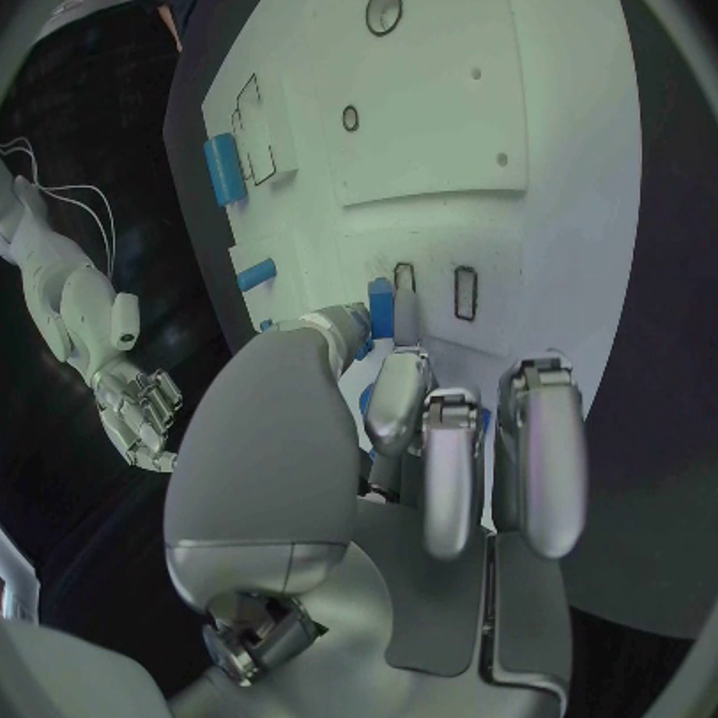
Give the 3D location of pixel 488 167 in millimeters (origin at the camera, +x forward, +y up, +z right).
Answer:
(81, 64, 54)

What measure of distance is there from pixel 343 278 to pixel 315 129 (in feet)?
0.287

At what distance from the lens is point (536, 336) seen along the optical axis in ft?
0.338

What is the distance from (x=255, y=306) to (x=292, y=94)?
0.201 meters

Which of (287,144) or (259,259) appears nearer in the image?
(287,144)

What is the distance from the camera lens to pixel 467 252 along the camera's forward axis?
10.5 cm

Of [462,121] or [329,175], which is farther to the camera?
[329,175]

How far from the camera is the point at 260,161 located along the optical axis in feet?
0.514

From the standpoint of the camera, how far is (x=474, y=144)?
0.264ft

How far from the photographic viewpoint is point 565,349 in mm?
95

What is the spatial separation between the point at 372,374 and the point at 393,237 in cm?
10.5

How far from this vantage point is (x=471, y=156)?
0.274ft

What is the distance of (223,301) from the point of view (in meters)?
0.431

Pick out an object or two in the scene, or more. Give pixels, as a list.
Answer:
- small blue peg [381,308]

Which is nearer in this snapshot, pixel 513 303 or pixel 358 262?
pixel 513 303

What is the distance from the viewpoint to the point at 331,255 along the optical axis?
0.586 feet

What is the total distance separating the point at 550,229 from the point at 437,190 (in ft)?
0.175

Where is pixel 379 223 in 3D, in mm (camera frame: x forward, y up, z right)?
(139, 66, 12)
